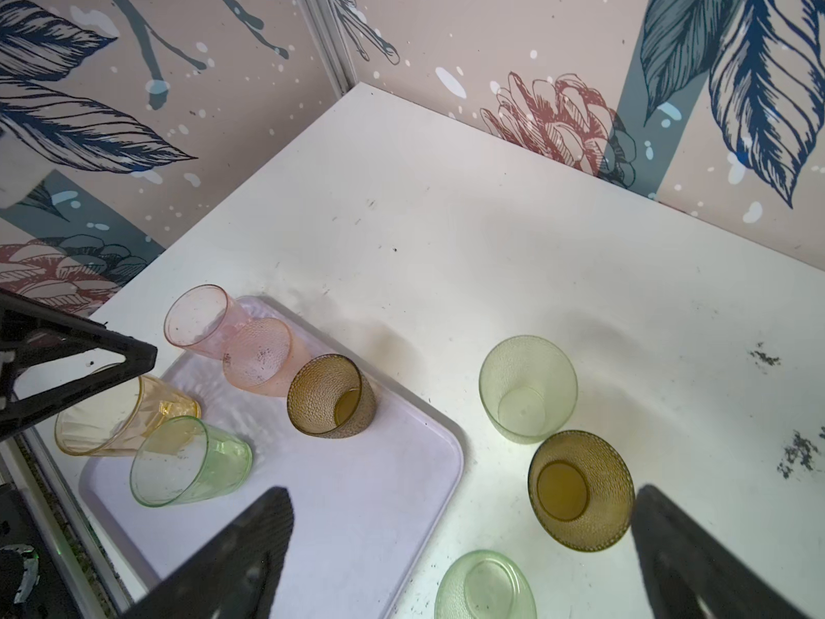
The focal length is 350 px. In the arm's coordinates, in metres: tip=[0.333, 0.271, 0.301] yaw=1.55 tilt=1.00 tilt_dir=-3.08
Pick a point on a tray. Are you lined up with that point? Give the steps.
Tray: at (373, 484)
Where the gripper would land, going straight down: (497, 513)
Error right in the image ~ -0.129 m
Error up in the image ~ 0.026 m
Image right, in the arm's axes = (cos(yaw), sin(yaw)) = (cos(1.55), sin(1.55)) = (0.021, 1.000)
Image up, in the arm's axes = (-sin(yaw), cos(yaw)) = (-1.000, 0.021)
Move = error right * image right + error up * image up = -0.129 * (0.021, 1.000) + 0.026 * (-1.000, 0.021) = (-0.029, -0.128) m
New position = tip + move = (0.333, 0.271) + (-0.029, -0.128) = (0.304, 0.143) m
Length of the move = sqrt((-0.029)**2 + (-0.128)**2) = 0.131 m
Lined up (within 0.02 m)? 0.131 >= 0.02, so no
